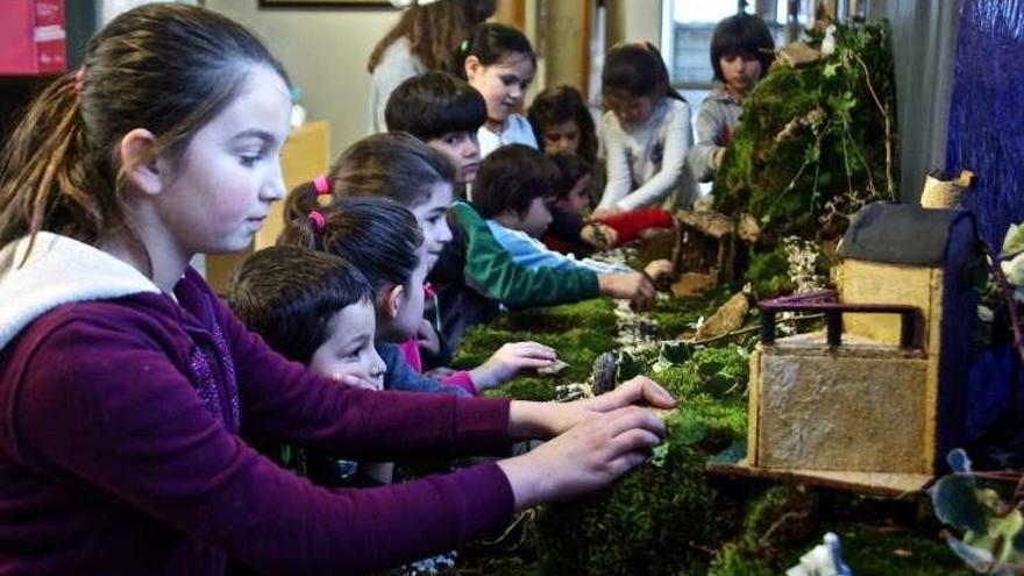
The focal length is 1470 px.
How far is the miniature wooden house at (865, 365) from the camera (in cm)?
165.2
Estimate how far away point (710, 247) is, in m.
3.89
